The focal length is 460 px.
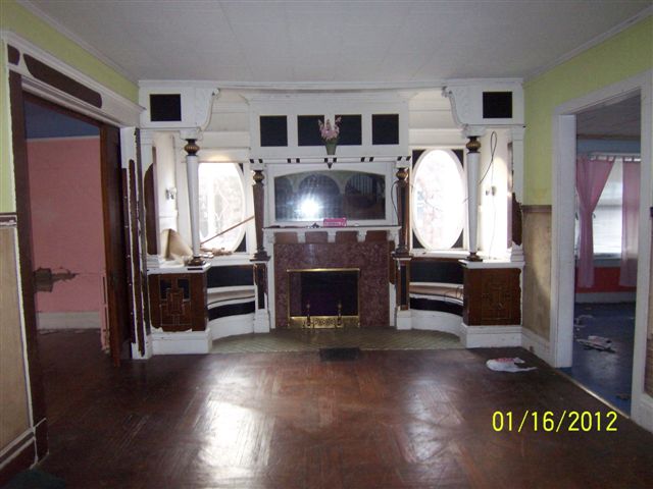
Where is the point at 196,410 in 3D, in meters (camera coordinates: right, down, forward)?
(-1.00, 1.28, 3.53)

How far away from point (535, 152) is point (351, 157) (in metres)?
1.94

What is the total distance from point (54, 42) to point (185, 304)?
269 cm

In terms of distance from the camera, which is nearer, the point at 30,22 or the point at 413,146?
the point at 30,22

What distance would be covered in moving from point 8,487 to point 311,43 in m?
3.60

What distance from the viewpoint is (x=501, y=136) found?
18.6 feet

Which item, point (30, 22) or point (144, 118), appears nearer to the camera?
point (30, 22)

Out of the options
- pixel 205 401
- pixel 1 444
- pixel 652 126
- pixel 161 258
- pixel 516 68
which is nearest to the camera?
pixel 1 444

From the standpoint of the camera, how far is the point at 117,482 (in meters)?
2.62

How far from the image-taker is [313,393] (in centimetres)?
380

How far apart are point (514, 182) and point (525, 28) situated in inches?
72.3

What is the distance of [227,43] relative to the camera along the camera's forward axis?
3.71 meters

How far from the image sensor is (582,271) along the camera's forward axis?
733 cm

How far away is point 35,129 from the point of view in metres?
5.66

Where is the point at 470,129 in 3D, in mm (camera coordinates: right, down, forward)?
(1532, -1218, 4871)

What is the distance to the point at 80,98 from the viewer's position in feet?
11.7

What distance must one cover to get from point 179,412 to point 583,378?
3460 mm

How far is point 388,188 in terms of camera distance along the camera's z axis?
5.82 meters

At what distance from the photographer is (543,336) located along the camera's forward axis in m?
4.59

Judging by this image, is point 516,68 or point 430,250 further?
point 430,250

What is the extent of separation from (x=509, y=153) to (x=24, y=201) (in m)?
4.79

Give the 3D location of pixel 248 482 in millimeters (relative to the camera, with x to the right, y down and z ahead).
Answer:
(-440, 1343, 2588)

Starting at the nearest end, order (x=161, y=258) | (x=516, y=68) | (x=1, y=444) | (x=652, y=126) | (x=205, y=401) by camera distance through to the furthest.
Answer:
(x=1, y=444), (x=652, y=126), (x=205, y=401), (x=516, y=68), (x=161, y=258)
